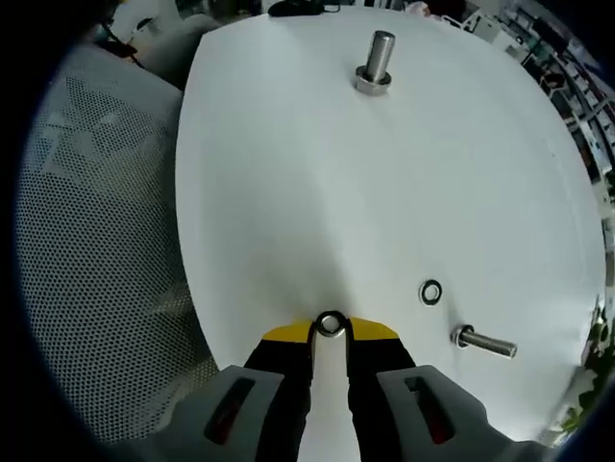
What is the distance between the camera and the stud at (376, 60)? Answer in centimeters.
12.7 cm.
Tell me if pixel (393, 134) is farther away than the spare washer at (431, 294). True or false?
true
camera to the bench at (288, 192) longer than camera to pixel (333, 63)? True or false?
false
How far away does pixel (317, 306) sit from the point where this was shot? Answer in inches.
Its depth is about 5.0 in.
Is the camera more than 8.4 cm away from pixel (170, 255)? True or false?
true
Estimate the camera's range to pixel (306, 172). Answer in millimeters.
Somewhere near 145 mm.
